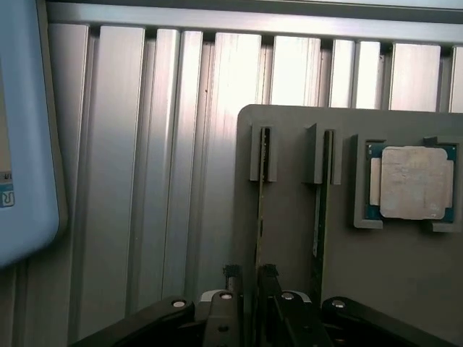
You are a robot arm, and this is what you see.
**If you cut the photo vertically between the square silver processor chip located at (x=411, y=182) and the ram located at (x=258, y=216), would the ram located at (x=258, y=216) be on the left-hand piece?**
yes

**If the picture were rotated 270 degrees clockwise, would the ram located at (x=258, y=216) appear below or above the square silver processor chip located at (x=411, y=182)?**
below

